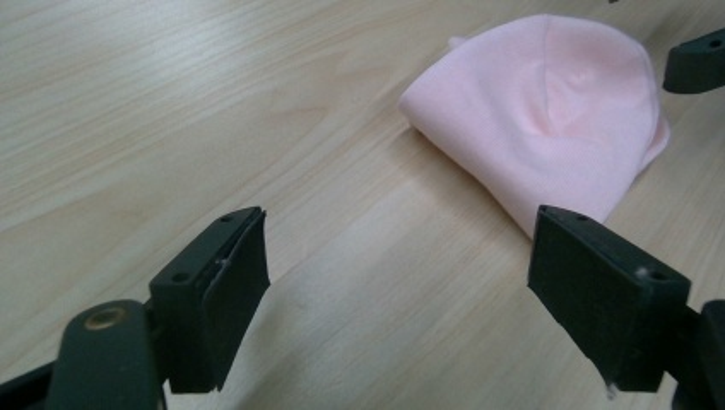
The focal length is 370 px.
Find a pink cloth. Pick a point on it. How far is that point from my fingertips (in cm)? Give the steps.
Where the fingertips would meet: pixel (396, 226), depth: about 11.2 cm
Pink cloth: pixel (534, 103), depth: about 14.6 cm
Ahead = object depth - fingertip depth = 14.6 - 11.2 = 3.4 cm
Right of the fingertips: about 5.8 cm
Down from the fingertips: about -4.7 cm
Distance = sqrt(ahead^2 + right^2 + down^2) = sqrt(3.4^2 + 5.8^2 + (-4.7)^2) = 8.2 cm
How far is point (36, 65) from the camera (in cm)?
15.7
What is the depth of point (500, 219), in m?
0.142
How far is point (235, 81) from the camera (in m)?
0.163
